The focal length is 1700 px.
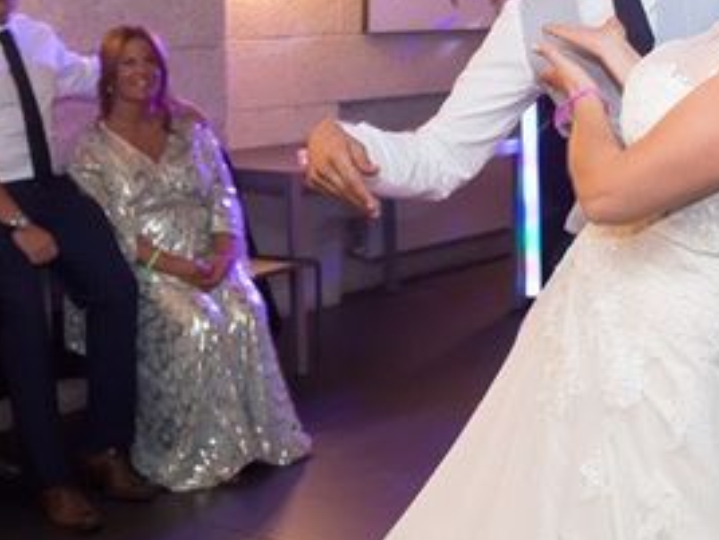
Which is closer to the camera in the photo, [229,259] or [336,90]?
[229,259]

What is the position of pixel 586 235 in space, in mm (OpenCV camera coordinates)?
(307, -48, 2291)

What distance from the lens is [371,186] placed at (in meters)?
2.47

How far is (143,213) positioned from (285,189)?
4.82 feet

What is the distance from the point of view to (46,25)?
5.45 metres

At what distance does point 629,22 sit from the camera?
262 cm

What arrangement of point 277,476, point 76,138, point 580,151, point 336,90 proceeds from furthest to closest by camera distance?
point 336,90 > point 76,138 > point 277,476 > point 580,151

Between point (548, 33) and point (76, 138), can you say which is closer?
point (548, 33)

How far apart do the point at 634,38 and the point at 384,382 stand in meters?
3.56

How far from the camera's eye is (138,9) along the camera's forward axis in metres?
6.01

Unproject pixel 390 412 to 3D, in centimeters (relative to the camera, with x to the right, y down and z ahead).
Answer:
(10, 47, 565)

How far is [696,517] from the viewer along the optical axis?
210cm

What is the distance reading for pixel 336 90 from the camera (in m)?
7.71

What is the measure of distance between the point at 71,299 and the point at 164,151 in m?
0.51

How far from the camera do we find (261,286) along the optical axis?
5765mm

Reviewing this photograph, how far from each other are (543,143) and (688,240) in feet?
16.7

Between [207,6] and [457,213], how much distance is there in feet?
8.60

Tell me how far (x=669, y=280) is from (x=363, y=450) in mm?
3111

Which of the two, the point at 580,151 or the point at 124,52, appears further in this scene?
the point at 124,52

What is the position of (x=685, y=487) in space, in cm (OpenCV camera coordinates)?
(41, 27, 210)

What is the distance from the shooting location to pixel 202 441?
4887 millimetres

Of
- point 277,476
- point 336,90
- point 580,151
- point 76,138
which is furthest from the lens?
point 336,90

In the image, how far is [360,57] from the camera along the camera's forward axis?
7836mm
